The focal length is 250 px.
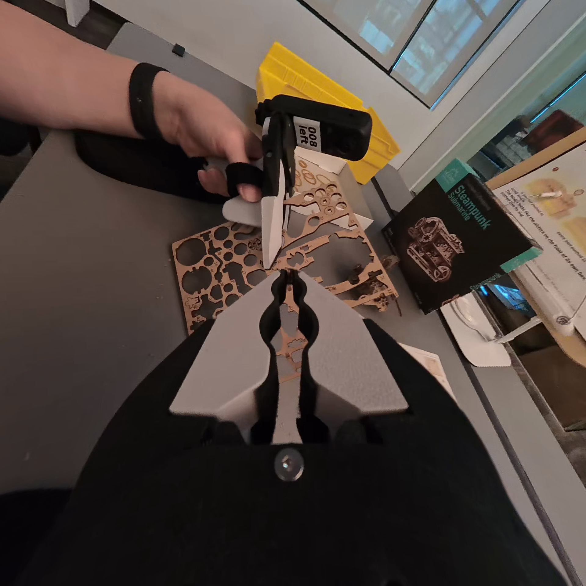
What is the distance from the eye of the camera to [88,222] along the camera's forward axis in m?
0.23

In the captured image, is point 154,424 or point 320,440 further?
point 320,440

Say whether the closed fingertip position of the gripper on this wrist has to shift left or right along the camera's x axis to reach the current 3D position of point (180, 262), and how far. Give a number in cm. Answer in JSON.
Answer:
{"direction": "left", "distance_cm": 11.3}

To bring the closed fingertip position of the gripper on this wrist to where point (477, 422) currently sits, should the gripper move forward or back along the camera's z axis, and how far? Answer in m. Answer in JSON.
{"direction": "forward", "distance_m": 0.194}

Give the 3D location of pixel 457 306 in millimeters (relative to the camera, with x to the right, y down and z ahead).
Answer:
(326, 28, 487)

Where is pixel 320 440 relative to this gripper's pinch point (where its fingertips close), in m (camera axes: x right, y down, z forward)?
(0.026, 0.145, 0.066)

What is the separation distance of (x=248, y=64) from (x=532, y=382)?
3.70 meters

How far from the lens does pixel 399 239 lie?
0.48 metres

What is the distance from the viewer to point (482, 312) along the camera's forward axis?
53.5 cm

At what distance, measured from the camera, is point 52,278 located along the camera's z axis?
192 millimetres

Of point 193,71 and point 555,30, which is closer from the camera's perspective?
point 193,71

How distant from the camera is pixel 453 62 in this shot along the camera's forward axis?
250.0 centimetres

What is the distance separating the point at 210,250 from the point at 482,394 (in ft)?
1.50

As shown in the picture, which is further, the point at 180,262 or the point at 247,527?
the point at 180,262

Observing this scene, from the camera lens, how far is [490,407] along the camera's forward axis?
1.253 feet

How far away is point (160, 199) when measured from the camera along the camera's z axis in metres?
0.28

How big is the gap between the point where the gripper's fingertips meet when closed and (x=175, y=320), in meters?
0.13

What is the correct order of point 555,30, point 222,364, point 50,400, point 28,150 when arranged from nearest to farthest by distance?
point 222,364
point 50,400
point 28,150
point 555,30

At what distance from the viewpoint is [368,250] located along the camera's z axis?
17.76 inches

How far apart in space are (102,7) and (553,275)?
3.18 metres

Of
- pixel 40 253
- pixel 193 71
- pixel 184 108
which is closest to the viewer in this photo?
pixel 40 253

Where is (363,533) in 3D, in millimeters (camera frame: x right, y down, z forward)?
(12, 41, 41)

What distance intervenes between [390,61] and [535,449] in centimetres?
329.9

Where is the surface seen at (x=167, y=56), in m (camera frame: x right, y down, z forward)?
(-0.239, -0.450, 0.468)

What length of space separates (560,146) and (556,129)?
3759 millimetres

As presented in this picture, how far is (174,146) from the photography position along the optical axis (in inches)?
12.27
